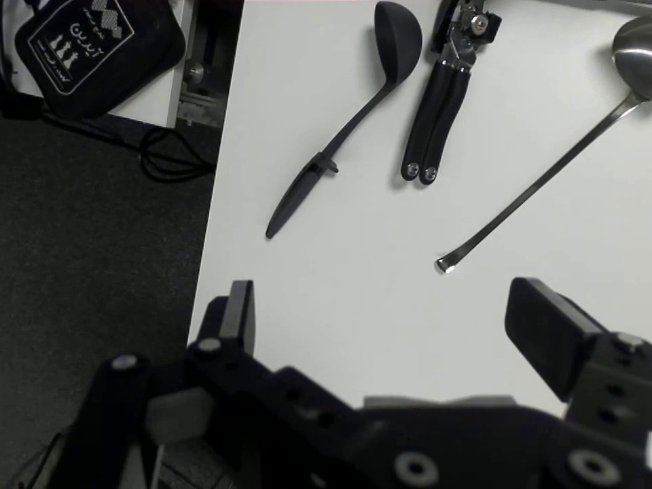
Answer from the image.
I'm wondering how far the can opener at x=456, y=81 is from the bench at x=352, y=272. Give it in centimetres. Reply in plain English.
Answer: Around 26 centimetres.
closer to camera: the can opener at x=456, y=81 or pixel x=140, y=136? Reply in plain English.
Answer: Should be the can opener at x=456, y=81.
What depth does the camera see the bench at x=352, y=272 at (centimetres)? Reply in plain English.
Answer: Depth: 61 centimetres.
Which of these is closer to the viewer: pixel x=593, y=102 or pixel x=206, y=242? Reply in plain English.
Answer: Should be pixel x=593, y=102.
70 centimetres: is pixel x=101, y=357 farther than that from the camera?
Answer: yep
Pixel x=355, y=67 and pixel x=60, y=269: which one is nearer to the camera? Reply in plain English.
Answer: The nearer one is pixel x=355, y=67.
At what distance from the camera does pixel x=434, y=126 appear (centimetres)? Reply in plain English.
Answer: Pixel x=434, y=126 sits about 52 centimetres away.
